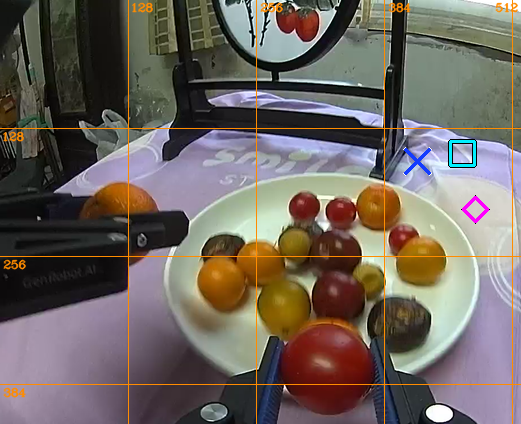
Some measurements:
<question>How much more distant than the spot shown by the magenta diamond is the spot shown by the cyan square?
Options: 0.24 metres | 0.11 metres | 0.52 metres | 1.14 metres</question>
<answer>0.11 metres</answer>
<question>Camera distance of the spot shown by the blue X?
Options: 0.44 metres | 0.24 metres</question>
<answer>0.44 metres</answer>
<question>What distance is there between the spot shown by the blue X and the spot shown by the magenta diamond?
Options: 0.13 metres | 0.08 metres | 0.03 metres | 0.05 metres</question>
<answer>0.13 metres</answer>
